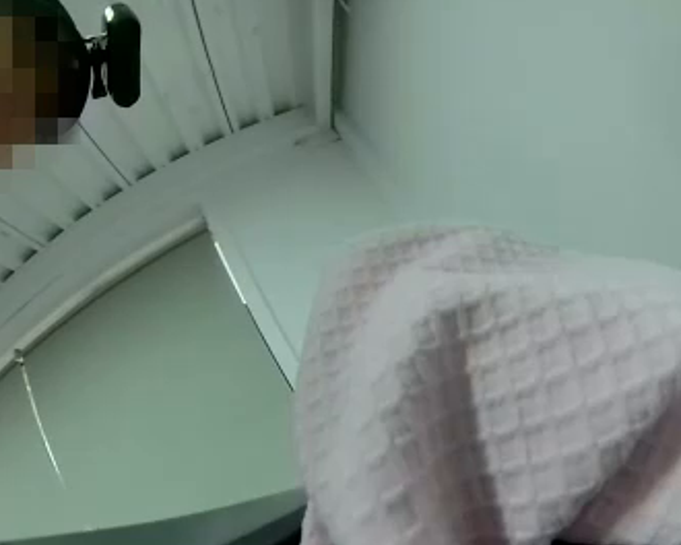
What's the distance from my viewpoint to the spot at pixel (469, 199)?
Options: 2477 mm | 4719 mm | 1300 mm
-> 1300 mm
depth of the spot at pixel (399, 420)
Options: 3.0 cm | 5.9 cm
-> 5.9 cm
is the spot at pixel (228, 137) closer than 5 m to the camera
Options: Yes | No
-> Yes
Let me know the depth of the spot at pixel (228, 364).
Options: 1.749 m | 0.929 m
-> 1.749 m
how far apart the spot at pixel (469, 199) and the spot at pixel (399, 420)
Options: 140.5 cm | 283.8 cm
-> 140.5 cm
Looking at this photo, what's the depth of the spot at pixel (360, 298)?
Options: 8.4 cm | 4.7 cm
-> 8.4 cm
